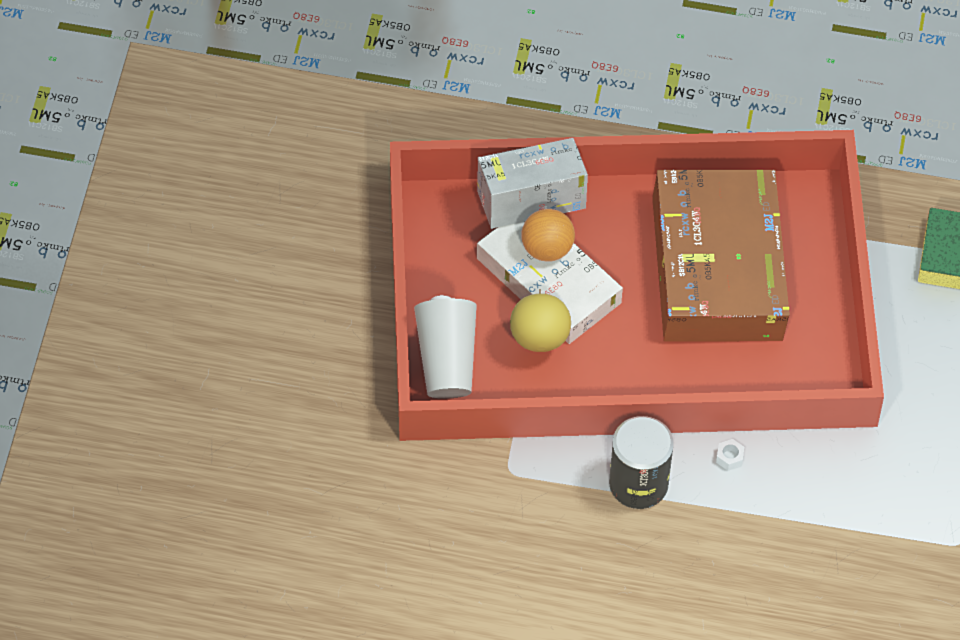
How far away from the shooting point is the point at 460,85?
6.000 m

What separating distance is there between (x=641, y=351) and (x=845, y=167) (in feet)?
1.206

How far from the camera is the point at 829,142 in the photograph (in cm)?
485.7

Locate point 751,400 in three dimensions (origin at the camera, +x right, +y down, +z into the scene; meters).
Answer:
(0.336, 0.099, 4.644)

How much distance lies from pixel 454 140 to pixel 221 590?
67.9 cm

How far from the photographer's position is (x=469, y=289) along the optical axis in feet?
15.769

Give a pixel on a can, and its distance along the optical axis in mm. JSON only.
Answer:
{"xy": [641, 462], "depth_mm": 4556}

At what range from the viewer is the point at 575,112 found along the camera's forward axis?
597.7cm

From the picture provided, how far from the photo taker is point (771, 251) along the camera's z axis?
187.68 inches

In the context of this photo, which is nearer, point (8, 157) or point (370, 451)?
point (370, 451)

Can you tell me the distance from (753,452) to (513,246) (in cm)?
40.9

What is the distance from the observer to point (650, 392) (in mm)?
4731

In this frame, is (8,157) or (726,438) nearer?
(726,438)

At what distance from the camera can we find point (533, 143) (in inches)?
190.49

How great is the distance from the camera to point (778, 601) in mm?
4584

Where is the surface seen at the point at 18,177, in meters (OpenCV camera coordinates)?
(-0.724, -0.224, 5.896)

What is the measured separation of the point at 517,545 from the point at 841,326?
52.2 centimetres

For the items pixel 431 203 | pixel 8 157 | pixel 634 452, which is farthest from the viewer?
pixel 8 157

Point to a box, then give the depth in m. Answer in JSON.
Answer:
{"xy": [531, 182], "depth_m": 4.762}
